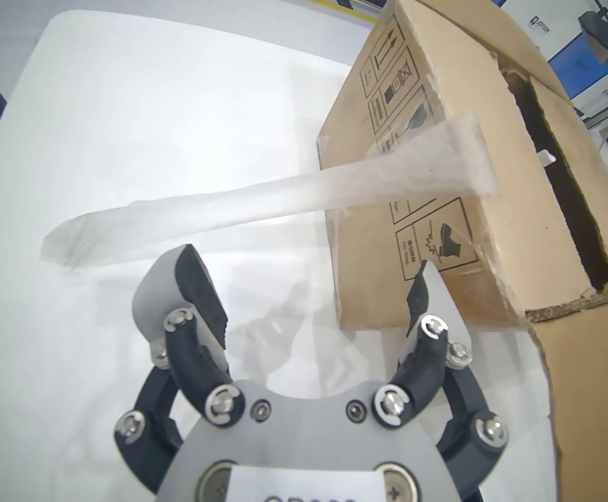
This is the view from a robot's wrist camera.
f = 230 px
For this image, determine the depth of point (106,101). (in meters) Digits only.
0.216

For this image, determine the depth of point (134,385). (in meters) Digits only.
0.158

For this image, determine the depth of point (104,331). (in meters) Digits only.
0.162

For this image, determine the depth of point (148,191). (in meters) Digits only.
0.205

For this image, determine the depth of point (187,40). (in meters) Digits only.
0.275

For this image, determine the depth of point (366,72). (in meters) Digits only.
0.185

